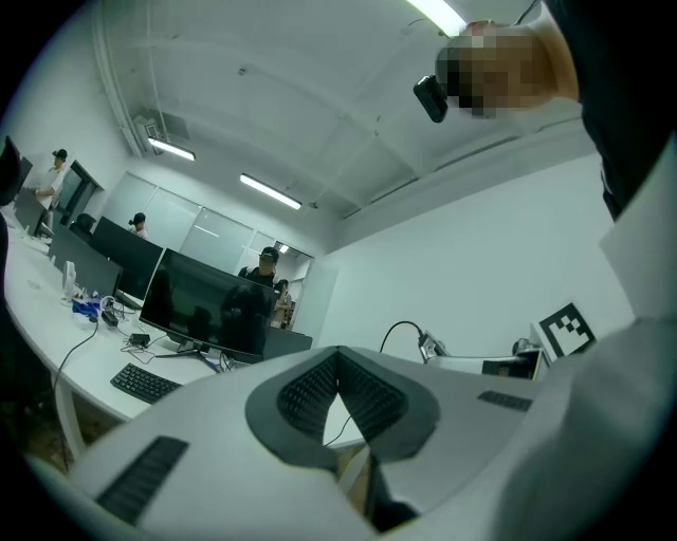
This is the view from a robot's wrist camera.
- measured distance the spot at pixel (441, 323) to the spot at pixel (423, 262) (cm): 60
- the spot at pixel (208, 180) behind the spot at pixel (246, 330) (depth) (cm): 180
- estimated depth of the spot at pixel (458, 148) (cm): 156
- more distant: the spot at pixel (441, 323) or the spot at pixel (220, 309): spot at pixel (441, 323)
